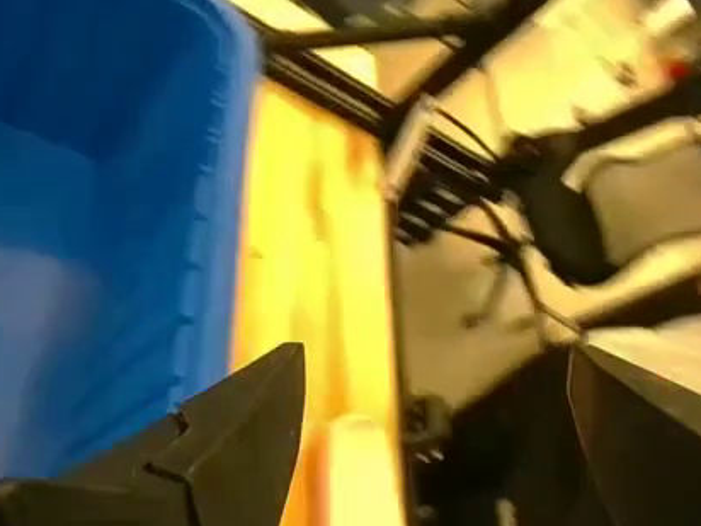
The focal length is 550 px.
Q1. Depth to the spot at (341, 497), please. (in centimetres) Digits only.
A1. 48.9

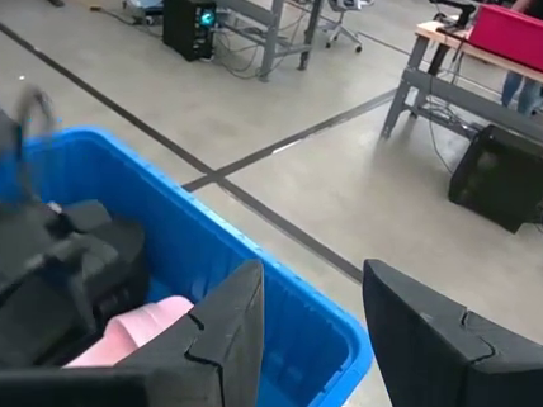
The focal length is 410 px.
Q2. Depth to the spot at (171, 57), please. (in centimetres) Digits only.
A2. 370.2

